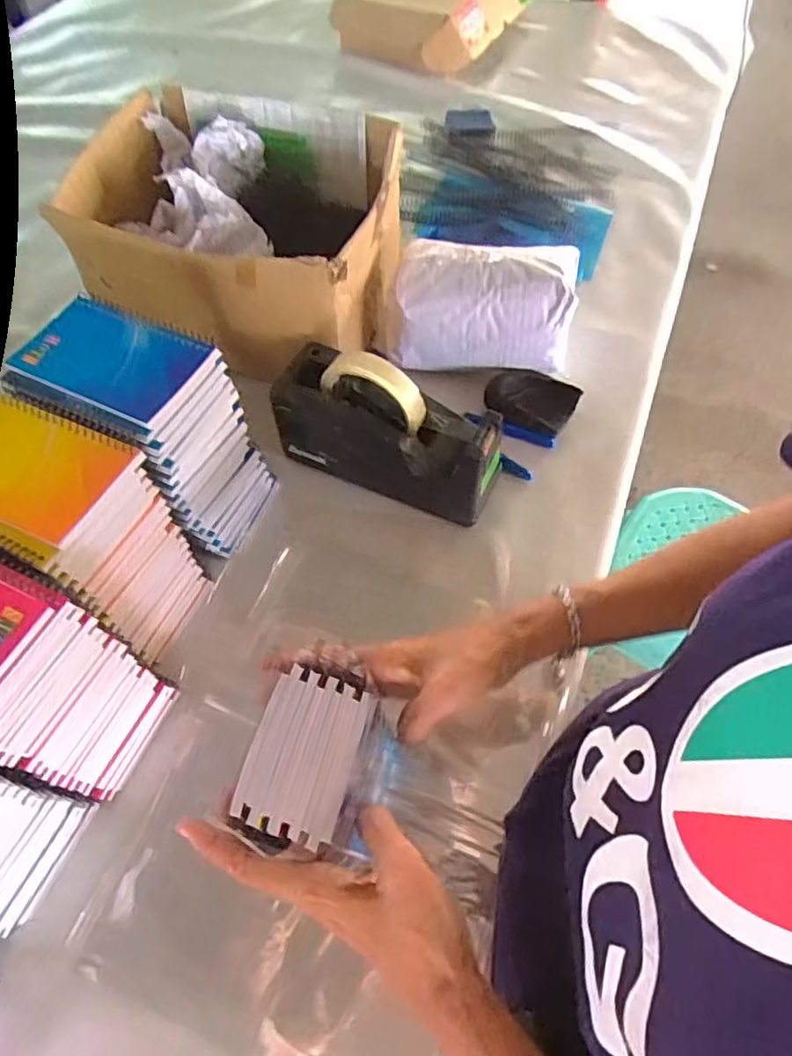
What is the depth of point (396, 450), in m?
0.53
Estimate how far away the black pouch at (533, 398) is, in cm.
65.0
